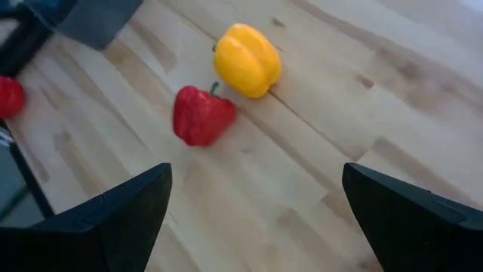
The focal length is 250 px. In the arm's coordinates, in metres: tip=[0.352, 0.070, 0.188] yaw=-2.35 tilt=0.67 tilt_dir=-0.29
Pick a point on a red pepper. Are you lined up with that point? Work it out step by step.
Red pepper: pixel (201, 114)
Spot straight below the gripper: (306, 187)
Offset right in the image ≈ -0.108 m
Offset up in the image ≈ 0.081 m
Image right, in the arm's axes = (cos(yaw), sin(yaw)) = (cos(-2.35), sin(-2.35)) = (-0.703, -0.711)
Image up, in the arm's axes = (-sin(yaw), cos(yaw)) = (0.711, -0.703)
Move = offset right * image right + offset up * image up = -0.108 * (-0.703, -0.711) + 0.081 * (0.711, -0.703) = (0.134, 0.020) m
Goal = tip + move = (0.352, 0.070) + (0.134, 0.020) = (0.486, 0.090) m
Length of the move = sqrt(0.134^2 + 0.020^2) = 0.135 m
Lined up (within 0.02 m)? 0.135 >= 0.02, so no
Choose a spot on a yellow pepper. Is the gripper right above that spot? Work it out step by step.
Yellow pepper: pixel (247, 61)
Spot straight below the gripper: (306, 187)
Offset right in the image ≈ -0.049 m
Offset up in the image ≈ 0.134 m
Image right, in the arm's axes = (cos(yaw), sin(yaw)) = (cos(-2.35), sin(-2.35)) = (-0.703, -0.711)
Image up, in the arm's axes = (-sin(yaw), cos(yaw)) = (0.711, -0.703)
Move = offset right * image right + offset up * image up = -0.049 * (-0.703, -0.711) + 0.134 * (0.711, -0.703) = (0.130, -0.059) m
Goal = tip + move = (0.352, 0.070) + (0.130, -0.059) = (0.482, 0.011) m
Length of the move = sqrt(0.130^2 + (-0.059)^2) = 0.143 m
Lined up (within 0.02 m)? 0.143 >= 0.02, so no
